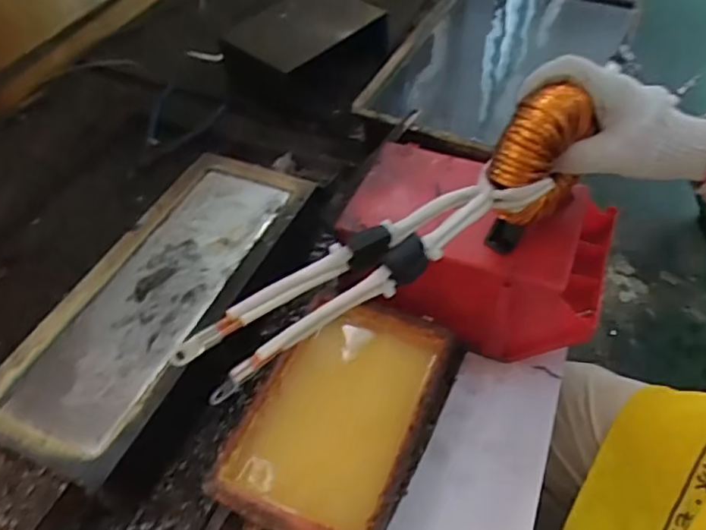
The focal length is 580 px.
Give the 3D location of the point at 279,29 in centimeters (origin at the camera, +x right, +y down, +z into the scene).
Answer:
(-10.9, -35.2, 87.8)

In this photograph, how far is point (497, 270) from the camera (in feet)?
1.55

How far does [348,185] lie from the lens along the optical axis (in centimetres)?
69.3

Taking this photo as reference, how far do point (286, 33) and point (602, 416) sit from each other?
0.68 metres

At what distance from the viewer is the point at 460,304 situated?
0.51 m

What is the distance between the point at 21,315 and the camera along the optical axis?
619 mm

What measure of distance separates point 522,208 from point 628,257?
1.34 m

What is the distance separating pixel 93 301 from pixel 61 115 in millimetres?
494

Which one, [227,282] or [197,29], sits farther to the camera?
[197,29]

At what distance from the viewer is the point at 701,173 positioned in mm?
425

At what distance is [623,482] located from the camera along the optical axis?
20.47 inches

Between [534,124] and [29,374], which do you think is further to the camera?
[29,374]

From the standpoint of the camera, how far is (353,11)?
939mm

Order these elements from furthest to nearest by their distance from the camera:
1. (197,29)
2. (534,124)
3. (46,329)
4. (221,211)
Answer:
(197,29), (221,211), (46,329), (534,124)

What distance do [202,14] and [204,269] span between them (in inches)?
28.11

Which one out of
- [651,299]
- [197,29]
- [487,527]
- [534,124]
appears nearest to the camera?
[534,124]

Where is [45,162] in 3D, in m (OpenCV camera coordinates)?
(-0.425, -0.142, 0.826)

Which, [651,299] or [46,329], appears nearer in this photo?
[46,329]

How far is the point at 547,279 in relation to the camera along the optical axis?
18.16 inches

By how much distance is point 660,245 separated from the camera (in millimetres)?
1652

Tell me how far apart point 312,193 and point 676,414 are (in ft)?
1.33

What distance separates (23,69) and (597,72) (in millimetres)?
863

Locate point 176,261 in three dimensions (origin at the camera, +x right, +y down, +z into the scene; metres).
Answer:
(-0.164, -0.003, 0.550)
